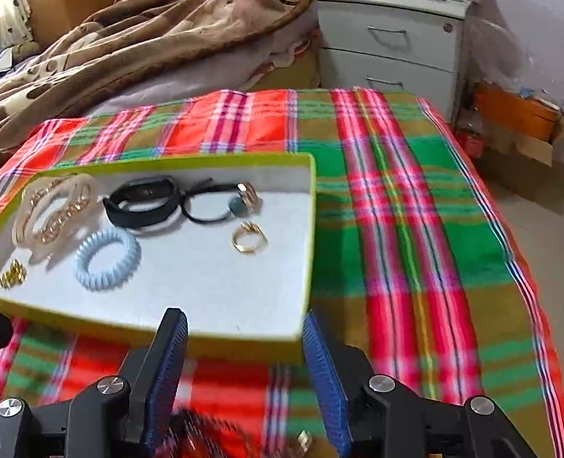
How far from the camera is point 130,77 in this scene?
1.886 ft

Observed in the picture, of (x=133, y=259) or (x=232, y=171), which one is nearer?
(x=133, y=259)

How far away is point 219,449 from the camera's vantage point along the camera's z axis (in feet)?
0.448

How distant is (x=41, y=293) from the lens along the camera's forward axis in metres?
0.214

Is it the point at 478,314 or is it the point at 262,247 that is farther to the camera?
the point at 262,247

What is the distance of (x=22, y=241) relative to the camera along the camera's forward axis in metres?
0.227

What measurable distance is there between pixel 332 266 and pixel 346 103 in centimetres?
24.2

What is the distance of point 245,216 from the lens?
259 mm

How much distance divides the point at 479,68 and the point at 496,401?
106.6 centimetres

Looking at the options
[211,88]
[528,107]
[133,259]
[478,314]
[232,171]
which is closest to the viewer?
[478,314]

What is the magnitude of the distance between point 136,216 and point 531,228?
43.30 inches

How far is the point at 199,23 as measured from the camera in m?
0.962

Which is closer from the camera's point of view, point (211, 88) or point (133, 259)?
point (133, 259)

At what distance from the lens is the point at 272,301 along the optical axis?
0.673 feet

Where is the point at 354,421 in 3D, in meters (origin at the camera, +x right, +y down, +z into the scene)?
(0.018, 0.044, 0.071)

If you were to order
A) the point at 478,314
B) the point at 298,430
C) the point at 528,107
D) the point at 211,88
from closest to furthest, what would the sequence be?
the point at 298,430, the point at 478,314, the point at 211,88, the point at 528,107

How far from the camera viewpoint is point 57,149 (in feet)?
1.246

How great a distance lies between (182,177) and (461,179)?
241mm

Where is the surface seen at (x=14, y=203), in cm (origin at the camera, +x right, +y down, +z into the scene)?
(-25.7, -2.5, 26.2)

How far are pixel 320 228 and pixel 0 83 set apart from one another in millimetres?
1454

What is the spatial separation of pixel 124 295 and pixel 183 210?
0.084 metres

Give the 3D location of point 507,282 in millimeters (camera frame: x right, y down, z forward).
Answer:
(154, 35, 198)

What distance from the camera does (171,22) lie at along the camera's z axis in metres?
0.978
